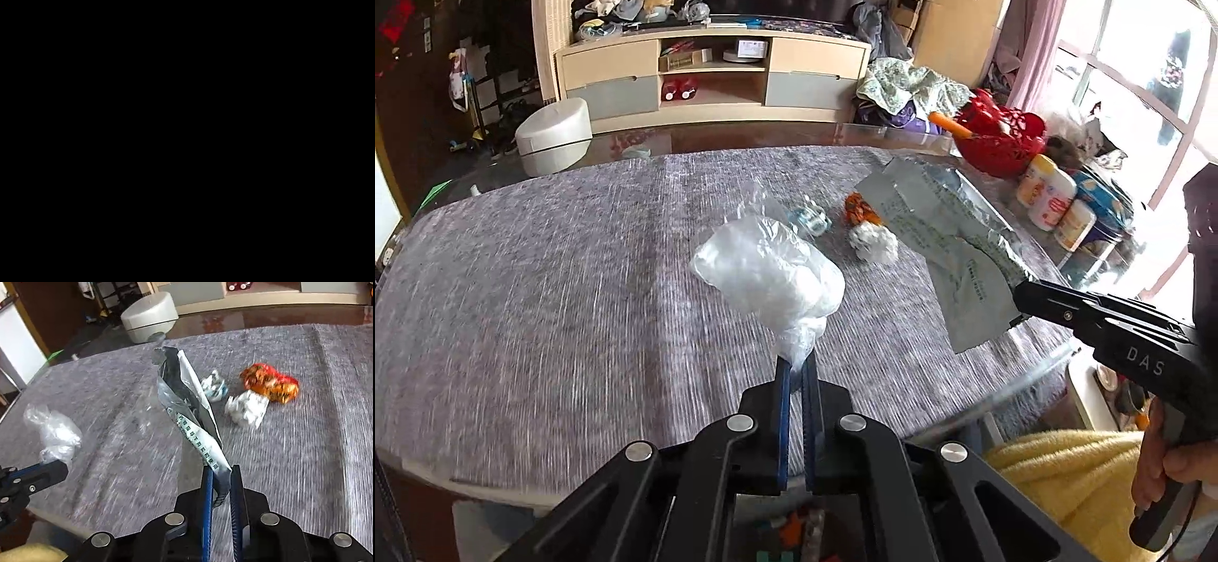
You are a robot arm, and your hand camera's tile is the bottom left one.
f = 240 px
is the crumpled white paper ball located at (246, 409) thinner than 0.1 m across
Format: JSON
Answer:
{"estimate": true}
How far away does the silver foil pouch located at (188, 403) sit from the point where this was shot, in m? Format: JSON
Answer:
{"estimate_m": 0.126}
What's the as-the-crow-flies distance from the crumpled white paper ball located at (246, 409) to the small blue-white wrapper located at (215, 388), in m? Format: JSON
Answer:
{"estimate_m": 0.070}
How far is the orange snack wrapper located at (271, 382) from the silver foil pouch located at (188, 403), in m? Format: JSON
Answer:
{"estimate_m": 0.170}
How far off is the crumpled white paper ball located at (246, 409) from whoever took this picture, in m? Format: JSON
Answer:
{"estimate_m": 0.257}
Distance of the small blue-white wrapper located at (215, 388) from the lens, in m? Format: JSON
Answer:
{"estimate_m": 0.311}
